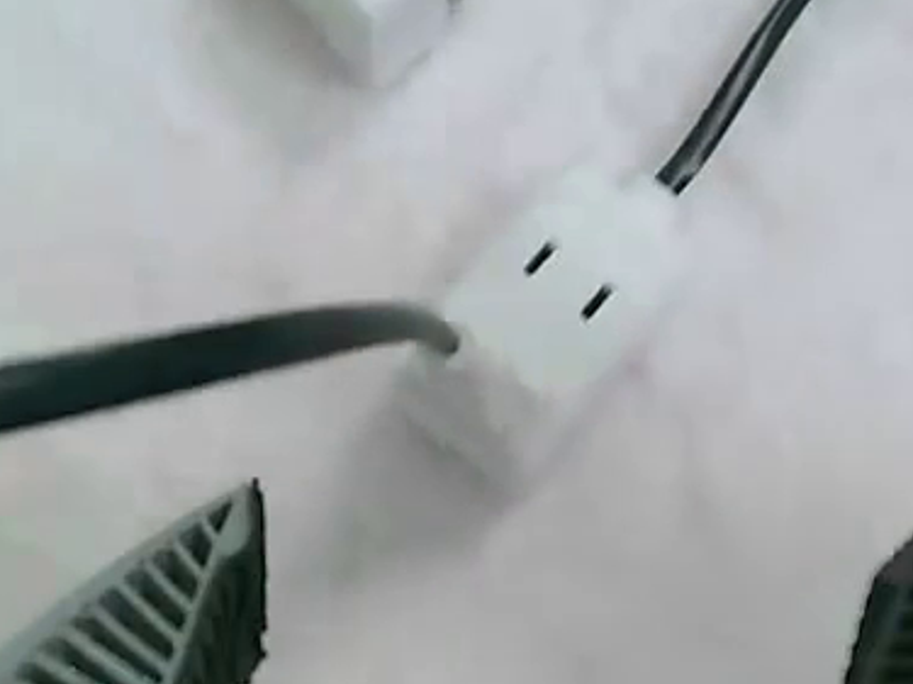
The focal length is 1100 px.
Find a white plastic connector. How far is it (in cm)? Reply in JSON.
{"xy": [563, 295], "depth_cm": 18.0}
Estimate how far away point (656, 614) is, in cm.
18.2
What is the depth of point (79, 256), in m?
0.221
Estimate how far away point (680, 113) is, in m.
0.205
